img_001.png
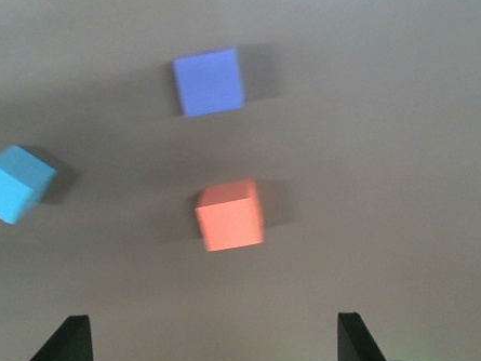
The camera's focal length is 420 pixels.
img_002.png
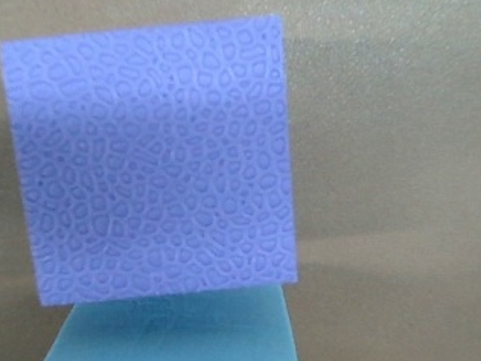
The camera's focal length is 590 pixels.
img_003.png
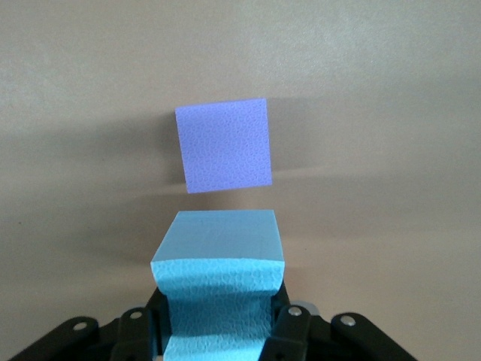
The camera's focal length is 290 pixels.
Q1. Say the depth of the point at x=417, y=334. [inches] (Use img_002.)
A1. 7.9 inches.

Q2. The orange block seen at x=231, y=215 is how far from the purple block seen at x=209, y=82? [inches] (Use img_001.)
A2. 6.1 inches.

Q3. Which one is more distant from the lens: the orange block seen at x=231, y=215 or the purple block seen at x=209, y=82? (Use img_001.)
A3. The orange block.

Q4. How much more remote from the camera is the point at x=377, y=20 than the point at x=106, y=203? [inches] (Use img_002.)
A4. 2.4 inches.

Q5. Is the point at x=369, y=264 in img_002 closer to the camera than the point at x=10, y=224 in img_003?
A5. Yes.

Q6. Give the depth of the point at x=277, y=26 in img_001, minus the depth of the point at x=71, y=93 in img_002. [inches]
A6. 13.2 inches.

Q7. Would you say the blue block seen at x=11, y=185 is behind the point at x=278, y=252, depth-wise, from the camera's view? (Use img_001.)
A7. No.

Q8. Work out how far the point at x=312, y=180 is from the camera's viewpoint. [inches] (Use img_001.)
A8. 20.6 inches.

